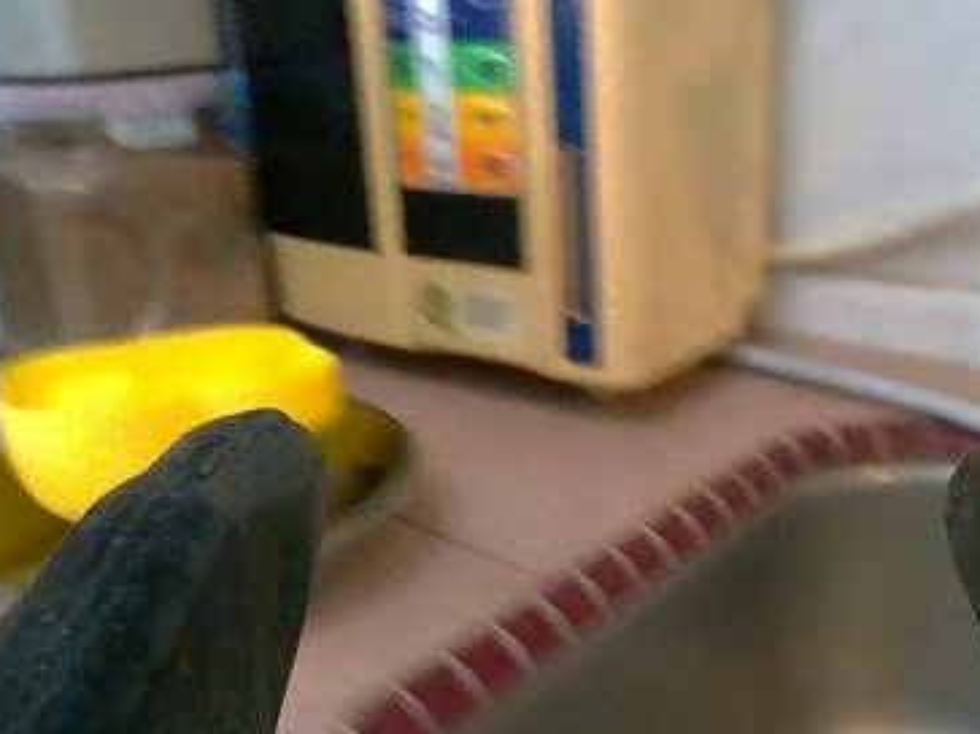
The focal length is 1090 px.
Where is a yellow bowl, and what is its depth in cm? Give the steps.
Location: (85, 416)
Opposite edges: (6, 453), (314, 345)
Size in the image = √((314 − 6)² + (453 − 345)²) = 326 px
Real size ≈ 10.1 cm
Distance from the camera = focal length × real size ÷ size in the image = 1090 × 10.1 ÷ 326 = 33.8 cm
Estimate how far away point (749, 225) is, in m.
0.485
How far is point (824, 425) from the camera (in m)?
0.444
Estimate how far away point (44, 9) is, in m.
0.463
